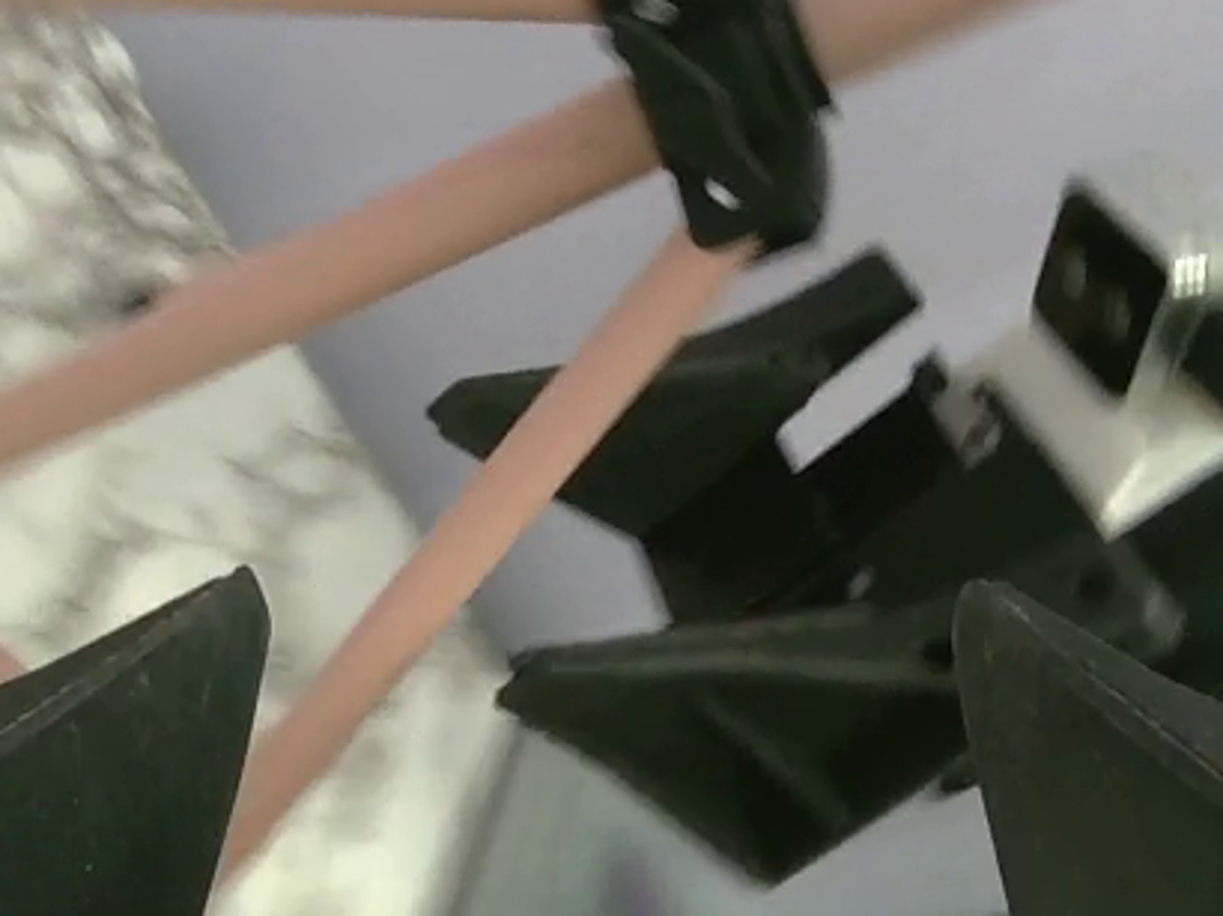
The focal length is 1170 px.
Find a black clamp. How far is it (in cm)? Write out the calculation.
Pixel: (705, 34)
Endpoints: (641, 109), (806, 40)
Size in pixels = sqrt((806 - 641)**2 + (109 - 40)**2) = 179 px
True size ~ 2.9 cm
Depth = focal length * true size / size in pixels = 1170 * 2.9 / 179 = 19.0 cm
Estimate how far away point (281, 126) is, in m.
0.55
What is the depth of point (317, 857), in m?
0.43
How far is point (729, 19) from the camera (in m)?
0.19
